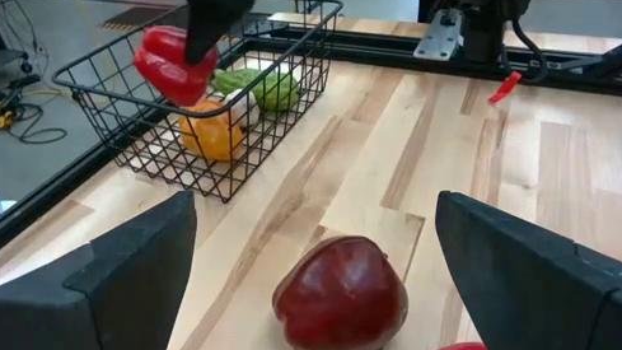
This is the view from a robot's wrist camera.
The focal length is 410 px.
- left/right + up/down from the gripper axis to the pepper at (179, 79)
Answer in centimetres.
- 10.5 cm left; 2.6 cm down.
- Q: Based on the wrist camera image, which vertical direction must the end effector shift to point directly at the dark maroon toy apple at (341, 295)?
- Down.
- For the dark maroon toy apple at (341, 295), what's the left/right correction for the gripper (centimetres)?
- 2.6 cm right.
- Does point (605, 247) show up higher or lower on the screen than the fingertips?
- Lower.
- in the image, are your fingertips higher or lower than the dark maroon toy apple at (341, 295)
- Higher.
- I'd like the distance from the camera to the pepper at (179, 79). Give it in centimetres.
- 38.1 cm.
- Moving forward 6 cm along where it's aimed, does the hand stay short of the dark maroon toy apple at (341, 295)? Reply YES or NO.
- YES.
